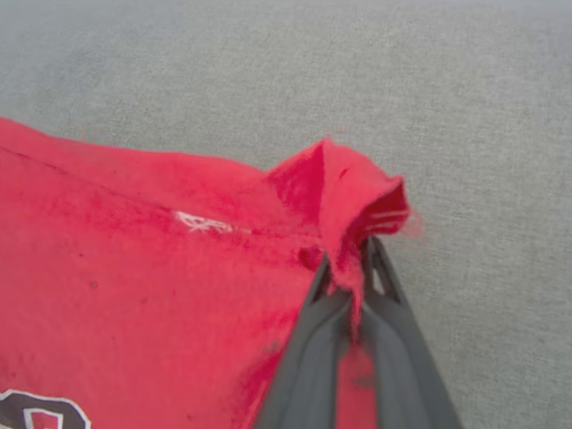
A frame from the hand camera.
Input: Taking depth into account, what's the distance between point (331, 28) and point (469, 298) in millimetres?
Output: ~260 mm.
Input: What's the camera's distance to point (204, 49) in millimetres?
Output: ~364 mm.
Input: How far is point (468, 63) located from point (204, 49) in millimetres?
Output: ~235 mm.
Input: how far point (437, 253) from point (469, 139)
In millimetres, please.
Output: ~87 mm.
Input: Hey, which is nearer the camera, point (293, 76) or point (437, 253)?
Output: Point (437, 253).
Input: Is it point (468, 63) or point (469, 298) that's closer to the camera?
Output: Point (469, 298).
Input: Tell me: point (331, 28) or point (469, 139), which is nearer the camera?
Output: Point (469, 139).
